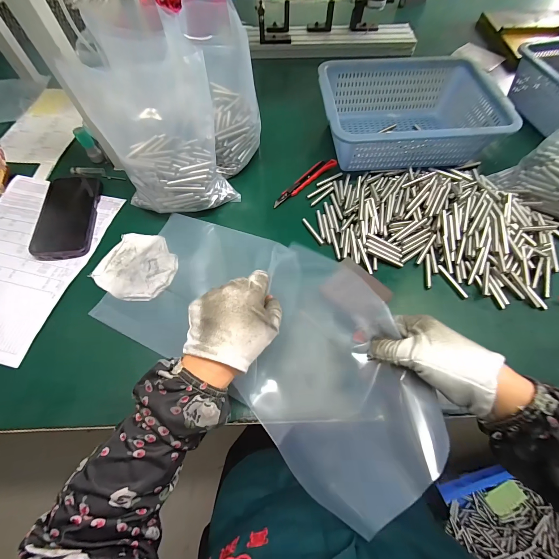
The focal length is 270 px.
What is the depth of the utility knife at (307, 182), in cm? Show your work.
Edges: (273, 204), (335, 159)
True span across the view ≈ 13.8 cm
Apparent span = √((335 − 273)² + (204 − 159)²) = 77 px
Distance = focal length × true span / apparent span = 270 × 13.8 / 77 = 48.4 cm
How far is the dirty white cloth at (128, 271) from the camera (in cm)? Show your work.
Edges: (91, 273), (176, 273)
True span across the view ≈ 12.6 cm
Apparent span = 176 − 91 = 85 px
Distance = focal length × true span / apparent span = 270 × 12.6 / 85 = 40.0 cm
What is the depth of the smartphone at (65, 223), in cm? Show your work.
Edges: (74, 176), (57, 260)
True span across the view ≈ 14.2 cm
Apparent span = √((74 − 57)² + (260 − 176)²) = 86 px
Distance = focal length × true span / apparent span = 270 × 14.2 / 86 = 44.6 cm
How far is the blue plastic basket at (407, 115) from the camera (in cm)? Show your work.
Edges: (326, 118), (516, 110)
True span across the view ≈ 35.8 cm
Apparent span = √((516 − 326)² + (118 − 110)²) = 190 px
Distance = focal length × true span / apparent span = 270 × 35.8 / 190 = 50.9 cm
